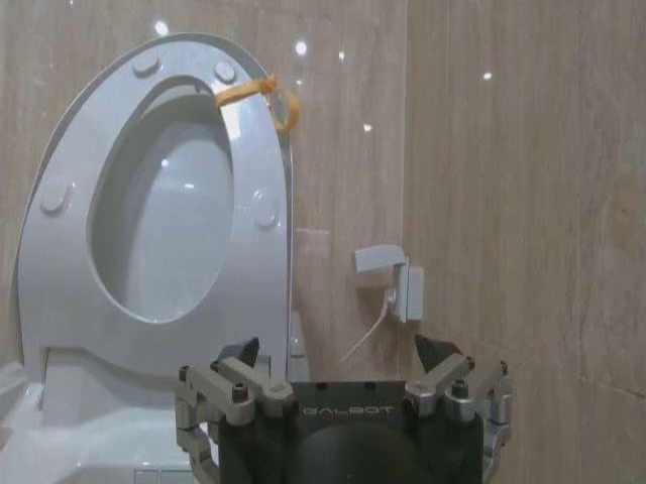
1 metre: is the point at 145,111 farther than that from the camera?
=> nope
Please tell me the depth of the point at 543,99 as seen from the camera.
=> The point at 543,99 lies at roughly 0.338 metres from the camera.
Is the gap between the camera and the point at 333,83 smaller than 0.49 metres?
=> nope
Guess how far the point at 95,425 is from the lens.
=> As far as I can tell, the point at 95,425 is 0.445 metres from the camera.
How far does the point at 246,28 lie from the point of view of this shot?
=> Relative to the camera, the point at 246,28 sits at a depth of 0.827 metres.
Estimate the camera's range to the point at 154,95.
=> Relative to the camera, the point at 154,95 sits at a depth of 0.520 metres.
